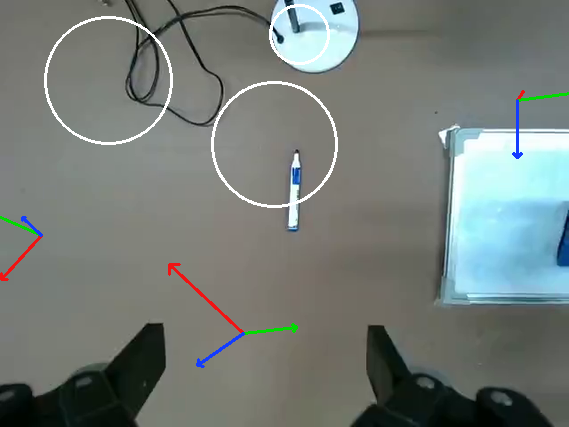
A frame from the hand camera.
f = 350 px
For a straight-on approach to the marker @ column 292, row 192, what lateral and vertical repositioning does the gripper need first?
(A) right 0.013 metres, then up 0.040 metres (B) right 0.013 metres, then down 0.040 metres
A
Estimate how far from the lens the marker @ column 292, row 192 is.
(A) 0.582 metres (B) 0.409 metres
A
